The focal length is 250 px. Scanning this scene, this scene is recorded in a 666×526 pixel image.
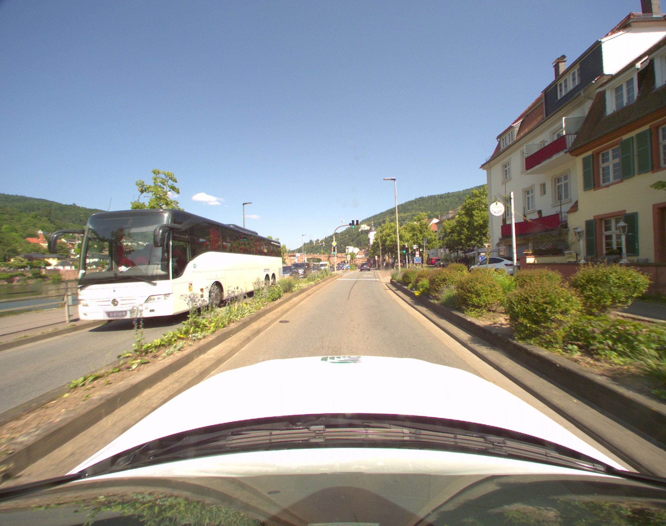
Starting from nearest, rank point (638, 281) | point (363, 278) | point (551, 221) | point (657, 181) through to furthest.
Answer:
point (638, 281)
point (657, 181)
point (551, 221)
point (363, 278)

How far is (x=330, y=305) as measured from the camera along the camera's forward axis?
8.92 metres

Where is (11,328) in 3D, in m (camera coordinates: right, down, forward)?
(-9.72, 1.96, 7.43)

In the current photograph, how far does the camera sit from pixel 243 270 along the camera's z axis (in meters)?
11.7

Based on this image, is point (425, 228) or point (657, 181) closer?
point (657, 181)

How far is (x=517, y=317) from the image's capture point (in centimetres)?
371

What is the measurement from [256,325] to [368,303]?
4564 mm

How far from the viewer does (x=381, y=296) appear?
36.0ft

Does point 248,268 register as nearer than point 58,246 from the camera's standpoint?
No

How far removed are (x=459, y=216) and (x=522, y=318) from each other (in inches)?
1574

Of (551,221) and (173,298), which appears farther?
(551,221)

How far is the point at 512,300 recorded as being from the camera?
3774 millimetres

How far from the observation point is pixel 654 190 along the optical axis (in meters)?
10.1

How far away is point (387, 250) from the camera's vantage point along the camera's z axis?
52457 millimetres

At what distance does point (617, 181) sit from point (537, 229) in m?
4.88

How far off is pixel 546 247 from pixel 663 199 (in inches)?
173

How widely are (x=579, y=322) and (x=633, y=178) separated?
12.9 m

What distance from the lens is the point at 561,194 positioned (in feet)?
54.8

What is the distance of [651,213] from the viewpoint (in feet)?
33.4

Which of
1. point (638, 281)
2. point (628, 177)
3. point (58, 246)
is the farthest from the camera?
point (628, 177)

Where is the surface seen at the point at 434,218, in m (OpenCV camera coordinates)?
(30.93, -13.70, 79.74)

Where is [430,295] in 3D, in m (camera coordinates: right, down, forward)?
(2.61, 0.94, 7.02)

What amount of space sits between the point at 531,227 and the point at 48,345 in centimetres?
2285
